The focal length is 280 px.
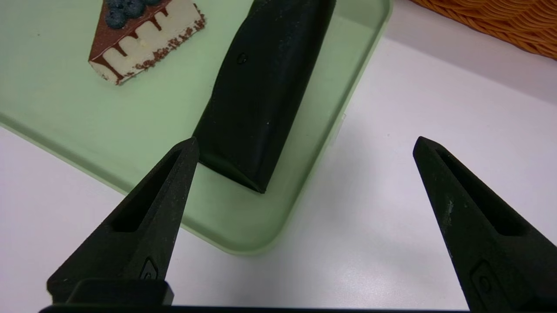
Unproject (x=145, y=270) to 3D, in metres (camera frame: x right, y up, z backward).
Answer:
(-0.035, -0.029, -0.072)

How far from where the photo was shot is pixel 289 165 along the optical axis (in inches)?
8.93

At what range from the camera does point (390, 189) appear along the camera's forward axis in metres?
0.222

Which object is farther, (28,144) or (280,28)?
(28,144)

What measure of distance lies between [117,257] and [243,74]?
0.550 feet

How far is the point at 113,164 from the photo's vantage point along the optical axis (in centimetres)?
23.3

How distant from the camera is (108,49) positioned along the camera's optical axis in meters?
0.211

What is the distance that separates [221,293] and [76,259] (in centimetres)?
16.3

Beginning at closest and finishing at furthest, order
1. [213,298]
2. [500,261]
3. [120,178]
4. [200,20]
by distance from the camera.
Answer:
[500,261] → [213,298] → [120,178] → [200,20]

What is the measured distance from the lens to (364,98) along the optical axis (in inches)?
9.50

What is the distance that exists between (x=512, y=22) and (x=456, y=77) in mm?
53

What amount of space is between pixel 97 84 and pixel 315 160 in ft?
0.674

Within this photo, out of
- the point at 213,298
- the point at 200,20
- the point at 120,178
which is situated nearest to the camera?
the point at 213,298

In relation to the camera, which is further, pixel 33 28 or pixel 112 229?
pixel 33 28

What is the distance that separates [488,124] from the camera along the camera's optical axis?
0.232 m

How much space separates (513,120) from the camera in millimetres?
232

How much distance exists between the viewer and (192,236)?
0.219 m

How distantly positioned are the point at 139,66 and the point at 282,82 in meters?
0.133

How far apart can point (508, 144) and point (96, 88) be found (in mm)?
354

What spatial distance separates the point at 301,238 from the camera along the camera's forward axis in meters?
0.216

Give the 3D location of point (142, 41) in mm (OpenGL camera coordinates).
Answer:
(-111, 94, -226)

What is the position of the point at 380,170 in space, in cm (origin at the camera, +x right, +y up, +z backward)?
(8.0, -1.0, -22.6)
